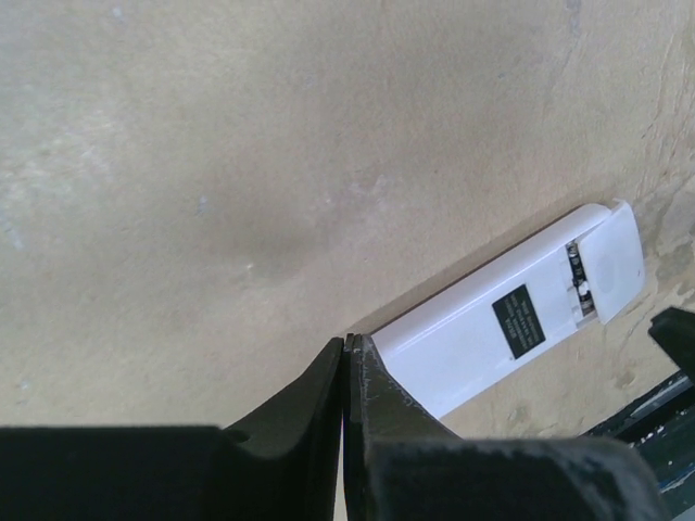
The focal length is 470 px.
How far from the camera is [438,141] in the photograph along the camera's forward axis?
0.17 m

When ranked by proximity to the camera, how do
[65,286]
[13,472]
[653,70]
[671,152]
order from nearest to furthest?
[13,472] → [65,286] → [653,70] → [671,152]

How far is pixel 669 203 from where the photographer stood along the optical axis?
217 mm

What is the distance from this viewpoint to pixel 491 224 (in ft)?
0.64

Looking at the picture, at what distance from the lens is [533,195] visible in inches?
7.65

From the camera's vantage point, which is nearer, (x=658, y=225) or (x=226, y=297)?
(x=226, y=297)

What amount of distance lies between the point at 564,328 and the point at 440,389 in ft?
0.21

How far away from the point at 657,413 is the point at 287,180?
29.0 cm

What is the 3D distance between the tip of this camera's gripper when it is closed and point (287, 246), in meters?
0.05

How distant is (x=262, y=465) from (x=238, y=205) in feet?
0.43

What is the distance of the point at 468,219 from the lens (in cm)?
19.1

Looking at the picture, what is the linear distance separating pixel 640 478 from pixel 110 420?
0.20 m

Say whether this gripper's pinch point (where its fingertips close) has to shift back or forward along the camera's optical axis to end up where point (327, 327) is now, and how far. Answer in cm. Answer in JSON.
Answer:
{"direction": "forward", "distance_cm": 4.6}

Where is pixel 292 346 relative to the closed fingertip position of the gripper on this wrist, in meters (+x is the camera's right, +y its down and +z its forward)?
(-0.024, 0.010, 0.046)

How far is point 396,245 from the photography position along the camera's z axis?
18.7cm

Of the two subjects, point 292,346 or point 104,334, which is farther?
point 292,346

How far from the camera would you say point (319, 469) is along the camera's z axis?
0.257ft

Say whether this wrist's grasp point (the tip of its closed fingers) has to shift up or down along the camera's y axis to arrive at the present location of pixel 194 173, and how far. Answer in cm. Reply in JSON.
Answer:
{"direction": "up", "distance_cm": 5.4}

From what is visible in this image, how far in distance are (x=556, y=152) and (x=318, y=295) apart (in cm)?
11.4

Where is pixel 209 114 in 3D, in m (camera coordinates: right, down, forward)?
(-0.043, -0.046, 0.150)

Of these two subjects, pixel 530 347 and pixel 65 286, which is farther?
pixel 530 347

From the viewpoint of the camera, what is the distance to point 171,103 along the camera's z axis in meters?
0.15

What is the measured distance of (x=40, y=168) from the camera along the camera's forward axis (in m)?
0.14

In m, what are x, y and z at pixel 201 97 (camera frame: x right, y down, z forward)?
(-0.045, -0.051, 0.148)

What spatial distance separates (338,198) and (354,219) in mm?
11

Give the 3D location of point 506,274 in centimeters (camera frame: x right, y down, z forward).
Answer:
(6.5, 0.6, 18.6)

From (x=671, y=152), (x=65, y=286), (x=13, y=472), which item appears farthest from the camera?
(x=671, y=152)
